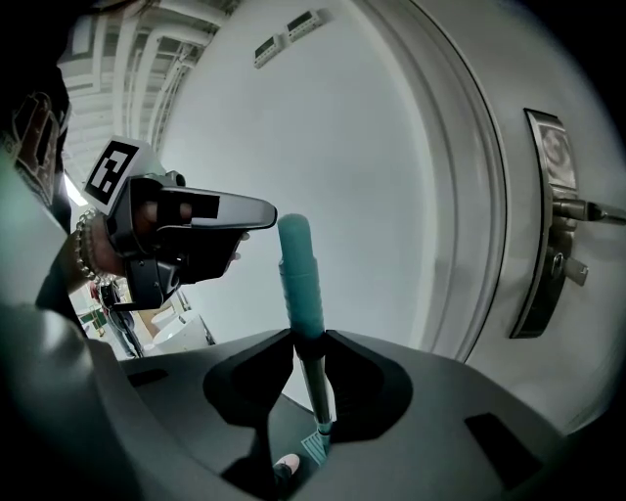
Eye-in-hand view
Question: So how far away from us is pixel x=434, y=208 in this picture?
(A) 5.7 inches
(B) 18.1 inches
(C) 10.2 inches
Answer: A

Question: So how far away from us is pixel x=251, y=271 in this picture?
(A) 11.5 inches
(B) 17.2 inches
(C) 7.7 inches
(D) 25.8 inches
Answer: B

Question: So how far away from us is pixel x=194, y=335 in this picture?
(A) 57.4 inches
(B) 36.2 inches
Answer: A

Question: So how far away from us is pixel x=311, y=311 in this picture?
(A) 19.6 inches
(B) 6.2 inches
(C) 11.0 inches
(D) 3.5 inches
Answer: D

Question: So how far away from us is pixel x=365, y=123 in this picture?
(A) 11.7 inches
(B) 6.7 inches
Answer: B

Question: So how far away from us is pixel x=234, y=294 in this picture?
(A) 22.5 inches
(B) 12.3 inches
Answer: A

